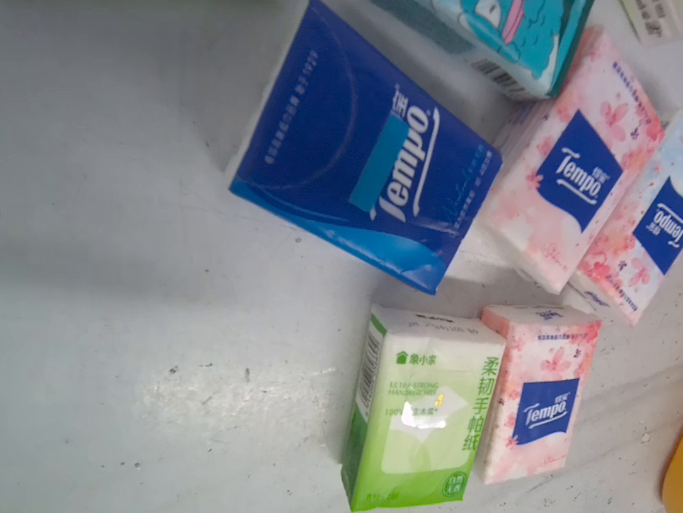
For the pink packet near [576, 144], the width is 5.0 centimeters.
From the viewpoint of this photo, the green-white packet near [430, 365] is 15.4 centimeters away.
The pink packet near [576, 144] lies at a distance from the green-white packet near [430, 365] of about 8.8 centimeters.
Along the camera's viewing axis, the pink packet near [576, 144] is 14.7 centimeters out.
